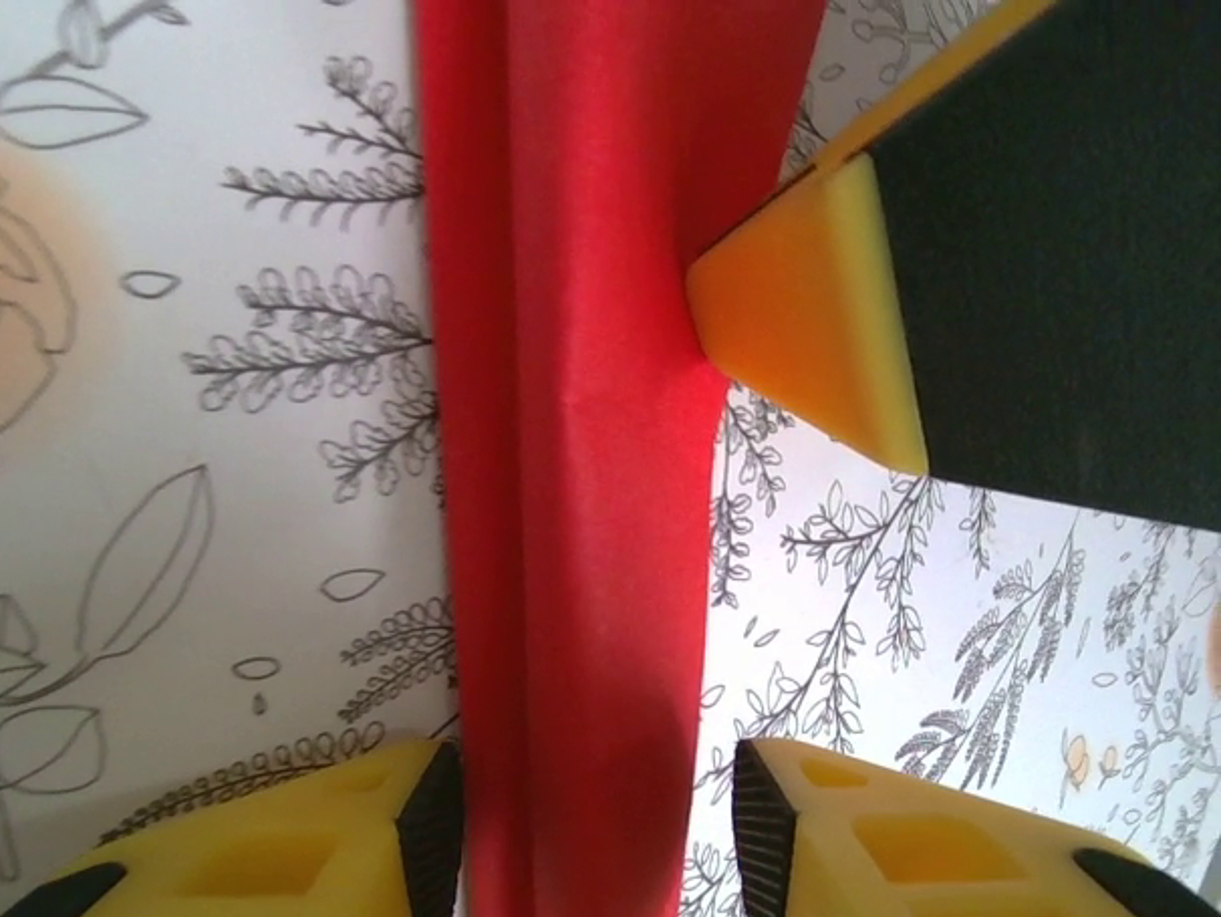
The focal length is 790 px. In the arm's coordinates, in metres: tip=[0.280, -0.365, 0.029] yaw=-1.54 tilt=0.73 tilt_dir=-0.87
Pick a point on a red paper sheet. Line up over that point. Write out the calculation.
Red paper sheet: pixel (605, 132)
Going straight down, the gripper lands at: (575, 760)
Gap right in the image ≈ 0.003 m
Gap up in the image ≈ 0.076 m
Image right, in the arm's axes = (cos(yaw), sin(yaw)) = (cos(-1.54), sin(-1.54)) = (0.031, -1.000)
Image up, in the arm's axes = (-sin(yaw), cos(yaw)) = (1.000, 0.031)
Move = gap right × image right + gap up × image up = 0.003 × (0.031, -1.000) + 0.076 × (1.000, 0.031) = (0.076, -0.001) m
Target = tip + move = (0.280, -0.365) + (0.076, -0.001) = (0.356, -0.366) m
Distance to move = √(0.076² + (-0.001)²) = 0.076 m
Already lined up (within 0.02 m)? 0.076 ≥ 0.02, so no
